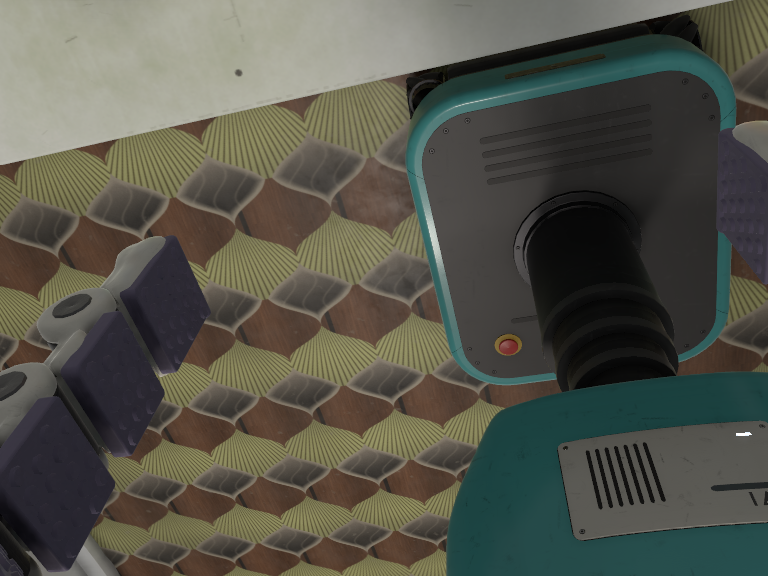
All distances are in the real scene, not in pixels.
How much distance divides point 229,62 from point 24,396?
368 mm

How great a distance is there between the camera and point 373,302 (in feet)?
4.74

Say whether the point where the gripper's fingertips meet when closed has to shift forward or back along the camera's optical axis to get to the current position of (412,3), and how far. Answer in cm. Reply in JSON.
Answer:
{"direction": "forward", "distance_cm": 25.9}

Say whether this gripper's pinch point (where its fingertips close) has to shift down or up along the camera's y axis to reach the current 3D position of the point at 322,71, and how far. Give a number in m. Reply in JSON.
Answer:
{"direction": "up", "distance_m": 0.127}

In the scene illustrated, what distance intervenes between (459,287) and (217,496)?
108.7 cm

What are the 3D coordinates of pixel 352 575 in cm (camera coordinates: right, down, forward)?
(-9.4, 85.3, 199.1)

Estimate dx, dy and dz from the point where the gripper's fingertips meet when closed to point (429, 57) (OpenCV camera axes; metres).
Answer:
(0.017, -0.133, 0.276)

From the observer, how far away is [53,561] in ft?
0.34

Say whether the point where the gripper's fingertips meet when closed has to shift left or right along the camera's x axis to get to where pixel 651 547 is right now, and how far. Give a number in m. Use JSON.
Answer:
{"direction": "right", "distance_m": 0.187}

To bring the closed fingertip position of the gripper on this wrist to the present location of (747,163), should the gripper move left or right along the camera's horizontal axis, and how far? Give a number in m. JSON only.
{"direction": "right", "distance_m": 0.054}

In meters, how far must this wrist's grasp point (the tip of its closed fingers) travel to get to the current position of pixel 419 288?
1.27

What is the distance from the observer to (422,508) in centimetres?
180.2

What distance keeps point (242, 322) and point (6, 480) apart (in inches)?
56.32

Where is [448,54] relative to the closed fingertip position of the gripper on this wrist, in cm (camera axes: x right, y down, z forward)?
(2.9, -13.4, 27.4)

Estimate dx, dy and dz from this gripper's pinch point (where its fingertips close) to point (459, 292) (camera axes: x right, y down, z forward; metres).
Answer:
(0.115, 0.020, 0.979)

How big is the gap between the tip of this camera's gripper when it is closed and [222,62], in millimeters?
338

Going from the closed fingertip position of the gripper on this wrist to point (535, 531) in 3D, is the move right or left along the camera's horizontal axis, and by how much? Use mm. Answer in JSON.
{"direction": "right", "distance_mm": 112}

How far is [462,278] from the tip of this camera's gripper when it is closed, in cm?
97.1

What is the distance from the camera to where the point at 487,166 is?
100.1cm

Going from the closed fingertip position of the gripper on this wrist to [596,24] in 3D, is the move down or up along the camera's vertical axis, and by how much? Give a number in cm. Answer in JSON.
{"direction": "up", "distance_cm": 14.7}
